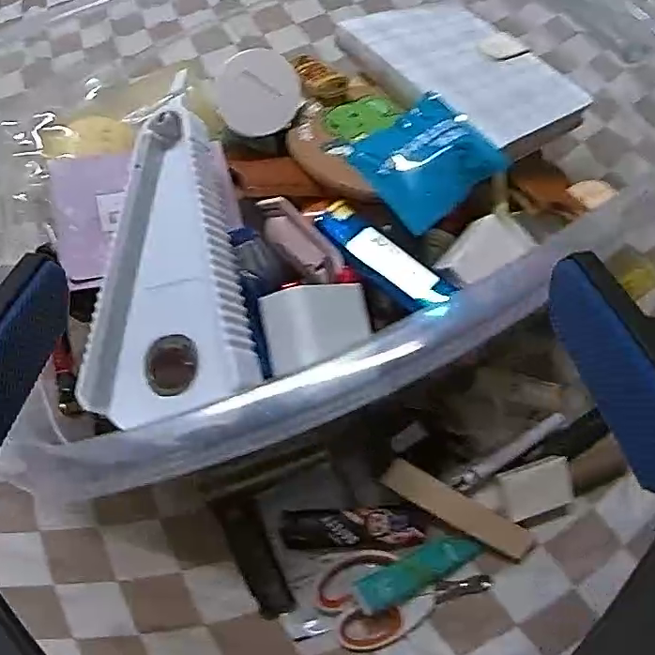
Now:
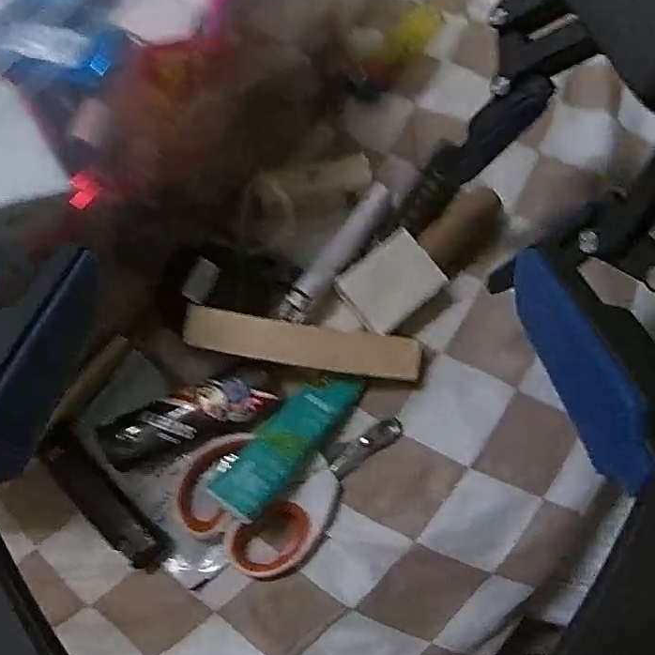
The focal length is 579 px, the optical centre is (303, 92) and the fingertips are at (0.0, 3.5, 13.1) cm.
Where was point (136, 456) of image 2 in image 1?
[302, 540]
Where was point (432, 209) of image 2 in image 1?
[583, 443]
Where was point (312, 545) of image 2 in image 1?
[394, 639]
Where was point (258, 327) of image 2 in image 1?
[432, 485]
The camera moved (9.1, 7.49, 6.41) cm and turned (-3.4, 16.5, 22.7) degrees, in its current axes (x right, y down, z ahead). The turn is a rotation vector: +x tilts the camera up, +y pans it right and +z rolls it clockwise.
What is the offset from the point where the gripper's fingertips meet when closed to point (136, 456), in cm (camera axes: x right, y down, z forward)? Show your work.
In image 1: (302, 540)
Lens distortion: too large to triangulate
Depth ~ 20.1 cm
Right of the camera ~ -7.0 cm
Down from the camera ~ 15.3 cm
Offset = (right, down, depth) - fingertips = (-7.0, 15.3, 20.1) - (0.0, 3.5, 13.1) = (-7.0, 11.8, 7.0) cm
Between the fingers? no
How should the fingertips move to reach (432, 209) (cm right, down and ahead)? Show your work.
In image 1: (583, 443)
Lens distortion: too large to triangulate
Depth ~ 27.0 cm
Right of the camera ~ 6.2 cm
Down from the camera ~ 5.7 cm
Offset = (right, down, depth) - fingertips = (6.2, 5.7, 27.0) - (0.0, 3.5, 13.1) = (6.2, 2.2, 13.9) cm
Between the fingers? no
